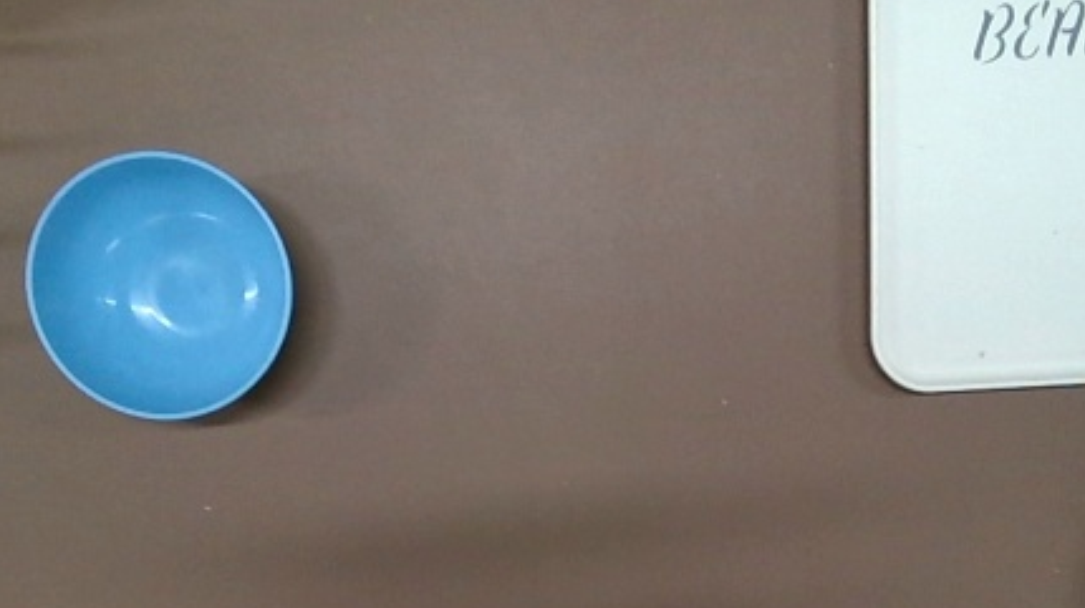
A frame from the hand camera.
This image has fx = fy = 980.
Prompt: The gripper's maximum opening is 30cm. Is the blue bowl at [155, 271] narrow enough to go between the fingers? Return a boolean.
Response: true

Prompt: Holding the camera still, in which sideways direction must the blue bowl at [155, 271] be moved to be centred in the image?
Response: right

